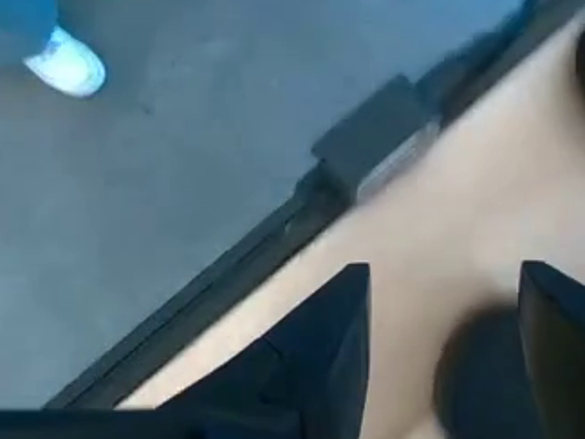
Prompt: Relative to the camera, is the surface at (421, 380) nearer than the surface at (58, 331)?
Response: Yes.

Prompt: How far apart, point to point, are the surface at (89, 199) and the surface at (533, 140)? Tell me briefly.
Response: That's roughly 1.19 metres.

Prompt: Guess how far the surface at (89, 199) is from the lens. Tell me briefly.
Response: 1.32 metres or so.

Prompt: Work out how far the surface at (352, 345) is from the surface at (421, 380). Tell me briefly.
Response: Just about 0.20 metres.

Prompt: Quick check: how far is the surface at (58, 331) from the surface at (24, 190)? Tell me briefly.
Response: Just about 0.31 metres.

Prompt: I want to know how far the surface at (24, 190) is from the camera. Tell me briefly.
Response: Roughly 1.36 metres.

